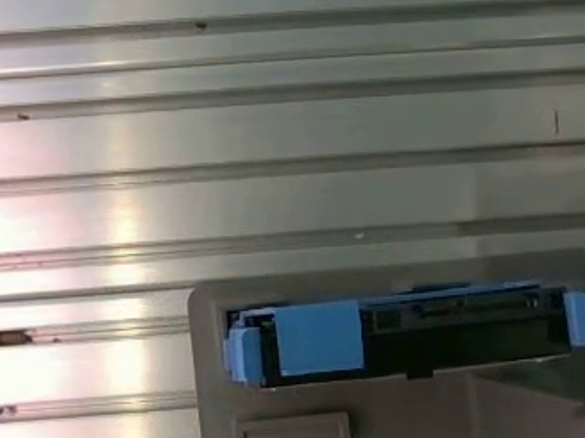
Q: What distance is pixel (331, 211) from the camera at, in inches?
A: 15.2 inches
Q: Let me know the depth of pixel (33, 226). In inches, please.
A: 14.6 inches
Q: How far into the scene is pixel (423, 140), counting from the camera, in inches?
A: 15.6 inches
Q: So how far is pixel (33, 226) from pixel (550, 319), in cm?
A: 26.4 centimeters
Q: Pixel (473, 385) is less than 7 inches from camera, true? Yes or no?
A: no
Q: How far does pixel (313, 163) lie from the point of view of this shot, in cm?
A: 39.1 centimeters
